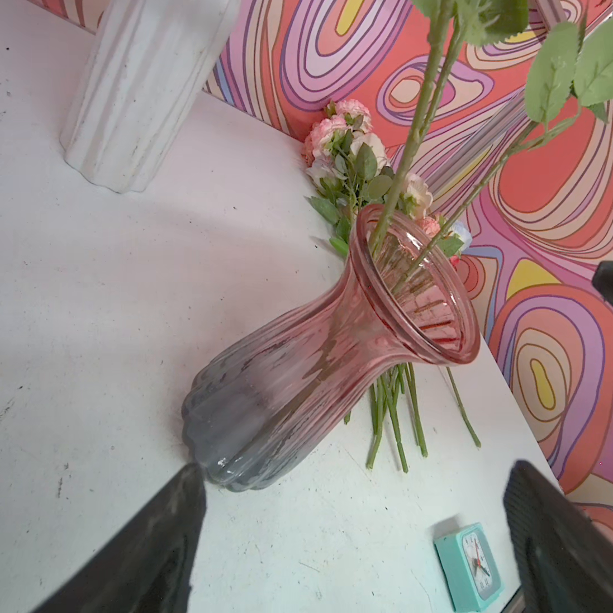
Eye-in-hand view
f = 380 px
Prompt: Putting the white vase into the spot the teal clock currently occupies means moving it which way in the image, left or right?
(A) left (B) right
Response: (B)

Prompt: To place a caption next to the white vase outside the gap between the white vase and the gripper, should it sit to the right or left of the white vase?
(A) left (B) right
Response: (A)

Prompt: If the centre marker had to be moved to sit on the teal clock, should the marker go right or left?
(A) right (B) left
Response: (A)

